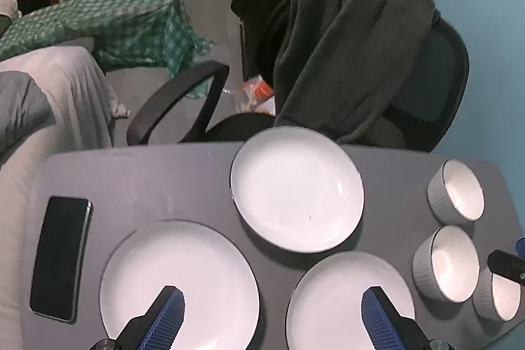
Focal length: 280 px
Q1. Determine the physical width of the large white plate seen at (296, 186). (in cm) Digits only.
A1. 15.9

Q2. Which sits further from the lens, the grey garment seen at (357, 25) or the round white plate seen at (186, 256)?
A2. grey garment

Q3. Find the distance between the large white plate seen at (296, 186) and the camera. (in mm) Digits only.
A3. 322

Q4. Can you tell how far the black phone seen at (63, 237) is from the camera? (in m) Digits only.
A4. 0.258

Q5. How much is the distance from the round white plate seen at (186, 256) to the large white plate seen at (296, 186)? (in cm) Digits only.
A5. 14.7

